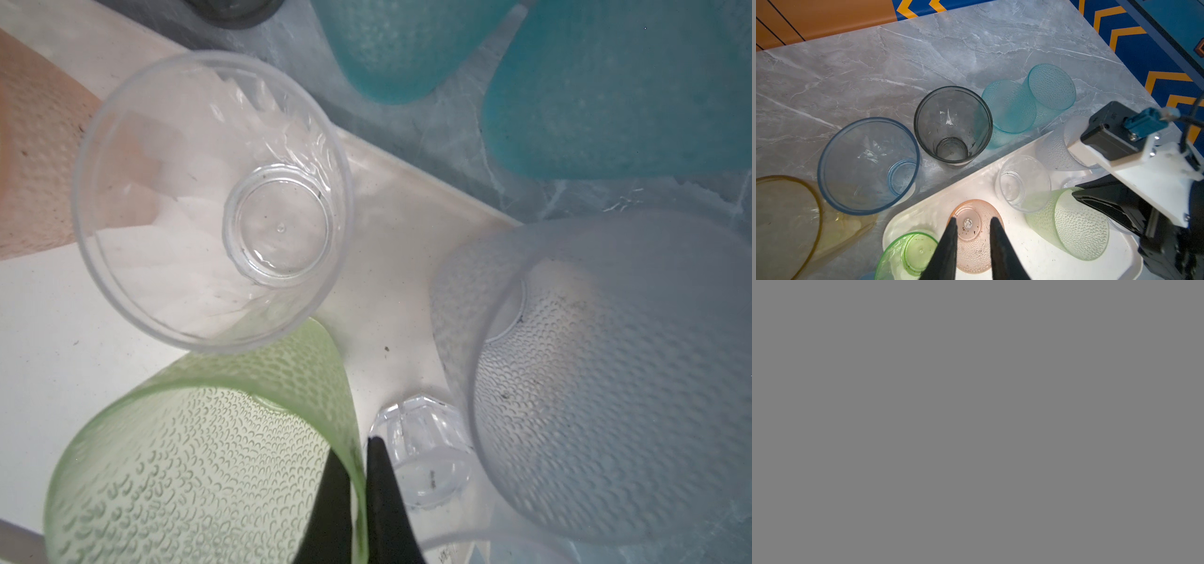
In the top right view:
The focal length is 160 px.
| sideways move to the tray located at (x=1029, y=254) | right 9.4 cm |
| forward gap from fingertips along the gripper's pointing direction to the tray located at (x=1029, y=254) | 9.0 cm |
| the tray located at (x=1029, y=254) vertical misalignment, end effector frame | down 19.4 cm |
